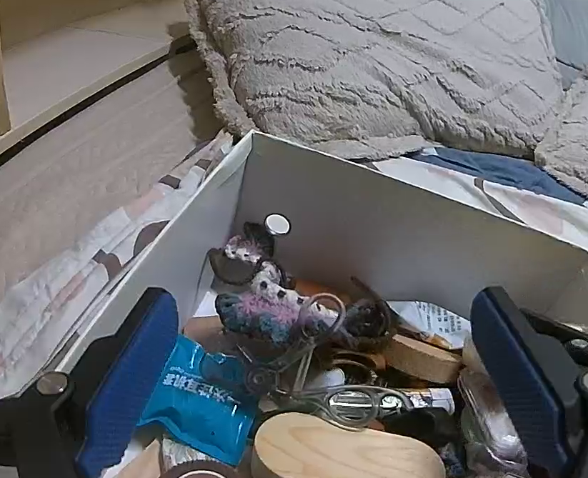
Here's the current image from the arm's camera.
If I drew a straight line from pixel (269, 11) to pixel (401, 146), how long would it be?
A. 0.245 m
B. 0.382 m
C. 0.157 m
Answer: A. 0.245 m
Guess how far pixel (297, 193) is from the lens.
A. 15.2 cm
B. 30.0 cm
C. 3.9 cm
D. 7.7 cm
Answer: B. 30.0 cm
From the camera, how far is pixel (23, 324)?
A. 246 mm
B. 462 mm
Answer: A. 246 mm
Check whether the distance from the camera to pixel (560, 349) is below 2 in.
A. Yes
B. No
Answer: B. No
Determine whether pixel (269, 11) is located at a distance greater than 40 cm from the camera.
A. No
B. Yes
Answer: B. Yes
